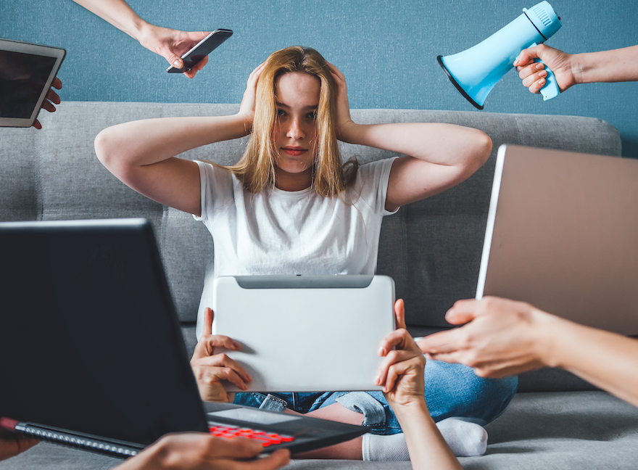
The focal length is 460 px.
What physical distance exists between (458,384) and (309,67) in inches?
33.7

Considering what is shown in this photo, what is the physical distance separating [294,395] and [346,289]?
0.39 meters

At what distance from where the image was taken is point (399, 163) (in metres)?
1.29

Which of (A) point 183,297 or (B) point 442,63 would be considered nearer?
(B) point 442,63

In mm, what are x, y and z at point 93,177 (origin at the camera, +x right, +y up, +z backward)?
(-649, 166, -1314)

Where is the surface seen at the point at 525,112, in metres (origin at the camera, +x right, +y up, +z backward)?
(0.77, 0.45, -1.69)

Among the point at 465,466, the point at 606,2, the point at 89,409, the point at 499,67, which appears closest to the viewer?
the point at 89,409

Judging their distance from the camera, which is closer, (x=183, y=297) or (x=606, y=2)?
(x=183, y=297)

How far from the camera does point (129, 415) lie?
0.45 metres

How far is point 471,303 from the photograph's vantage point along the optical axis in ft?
2.10

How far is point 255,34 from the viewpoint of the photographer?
62.1 inches

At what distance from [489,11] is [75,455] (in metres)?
1.80

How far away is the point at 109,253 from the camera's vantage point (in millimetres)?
390

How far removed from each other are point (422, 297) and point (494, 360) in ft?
2.61

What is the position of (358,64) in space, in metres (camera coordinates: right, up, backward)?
(0.14, 0.60, -1.62)

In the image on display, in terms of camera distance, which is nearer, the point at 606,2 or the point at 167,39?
the point at 167,39

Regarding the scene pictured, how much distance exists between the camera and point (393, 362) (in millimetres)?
802

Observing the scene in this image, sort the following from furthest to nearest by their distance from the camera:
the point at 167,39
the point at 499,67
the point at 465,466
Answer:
the point at 167,39
the point at 499,67
the point at 465,466

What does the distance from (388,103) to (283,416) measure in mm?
1239

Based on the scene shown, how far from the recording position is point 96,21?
1524mm

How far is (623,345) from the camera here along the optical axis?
534mm

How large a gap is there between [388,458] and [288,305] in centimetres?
39

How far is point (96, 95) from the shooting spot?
154cm
